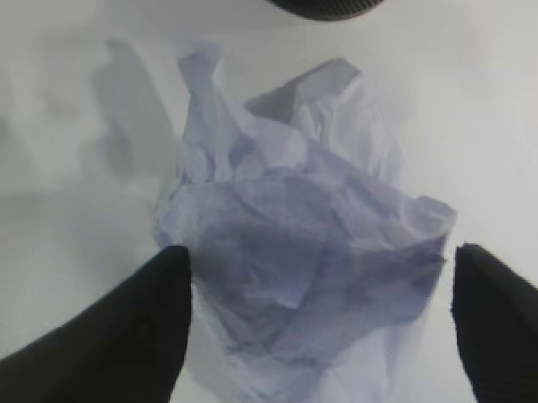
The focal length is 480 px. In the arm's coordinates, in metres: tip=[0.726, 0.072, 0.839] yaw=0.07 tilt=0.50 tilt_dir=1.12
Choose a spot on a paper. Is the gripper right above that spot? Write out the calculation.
Paper: at (317, 261)
Where the gripper would land: (323, 278)
Offset right in the picture ≈ -0.005 m
Offset up in the picture ≈ 0.006 m
Picture right, in the arm's axes = (cos(yaw), sin(yaw)) = (cos(0.07), sin(0.07)) = (0.998, 0.070)
Picture up, in the arm's axes = (-sin(yaw), cos(yaw)) = (-0.070, 0.998)
Move = offset right × picture right + offset up × picture up = -0.005 × (0.998, 0.070) + 0.006 × (-0.070, 0.998) = (-0.005, 0.006) m
Target = tip + move = (0.726, 0.072) + (-0.005, 0.006) = (0.721, 0.078) m
Distance to move = √((-0.005)² + 0.006²) = 0.008 m
Lined up (within 0.02 m)? 0.008 < 0.02, so yes
